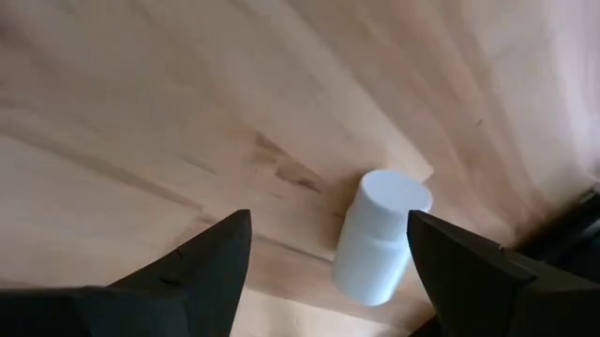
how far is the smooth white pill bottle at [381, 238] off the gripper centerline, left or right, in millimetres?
24 millimetres right

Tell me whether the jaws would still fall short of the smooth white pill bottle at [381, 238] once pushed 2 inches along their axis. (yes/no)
no

